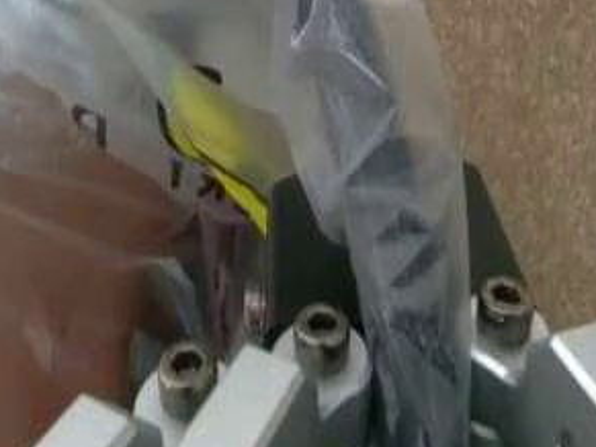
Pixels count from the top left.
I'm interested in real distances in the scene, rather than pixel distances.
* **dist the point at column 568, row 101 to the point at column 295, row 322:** 267 millimetres
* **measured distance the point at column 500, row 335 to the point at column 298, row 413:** 31 millimetres
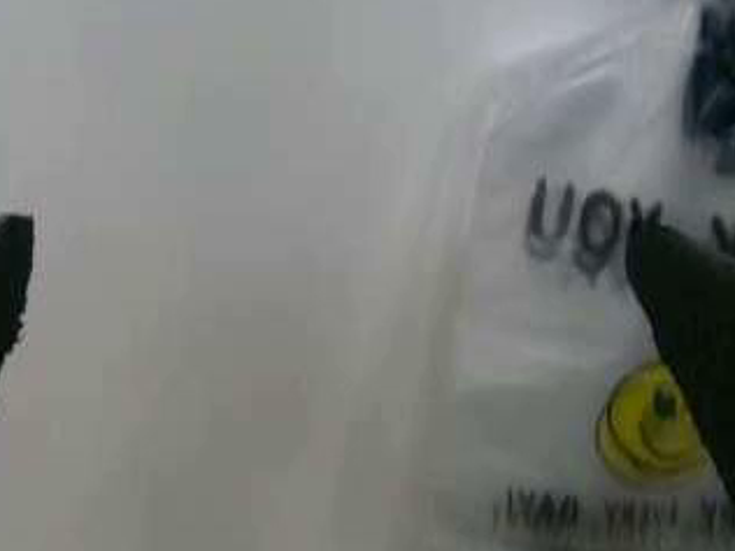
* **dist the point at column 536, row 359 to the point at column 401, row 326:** 89 millimetres
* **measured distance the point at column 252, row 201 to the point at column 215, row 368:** 91 millimetres
